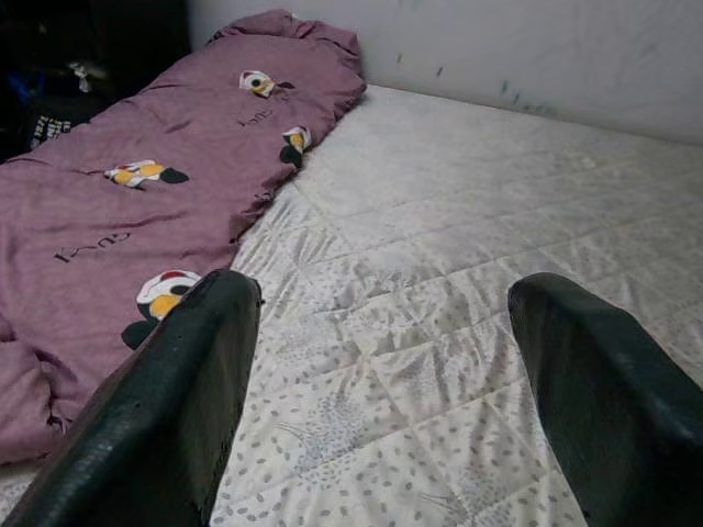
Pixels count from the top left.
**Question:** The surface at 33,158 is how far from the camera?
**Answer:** 814 mm.

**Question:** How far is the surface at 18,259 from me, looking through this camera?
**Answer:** 583 mm.

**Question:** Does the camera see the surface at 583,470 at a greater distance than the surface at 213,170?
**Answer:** No.

